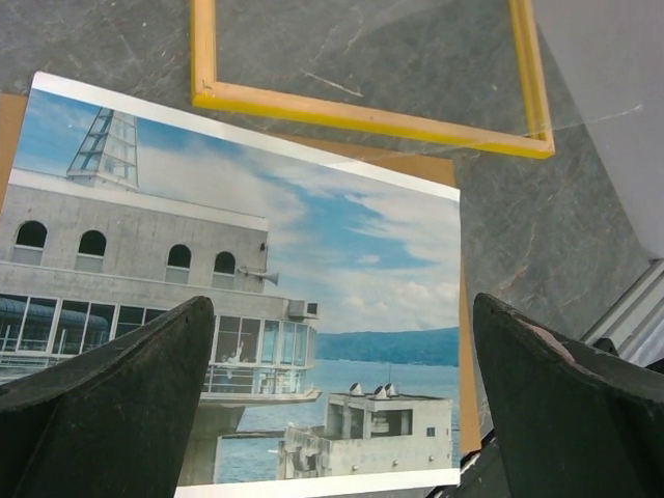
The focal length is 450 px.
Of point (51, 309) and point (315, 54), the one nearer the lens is point (51, 309).
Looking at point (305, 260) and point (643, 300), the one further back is point (643, 300).
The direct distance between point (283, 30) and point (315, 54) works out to 37 mm.
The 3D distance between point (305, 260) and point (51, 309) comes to 190 mm.
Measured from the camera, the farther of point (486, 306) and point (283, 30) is point (283, 30).
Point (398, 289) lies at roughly 431 mm from the camera.
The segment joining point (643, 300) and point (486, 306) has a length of 622 mm.
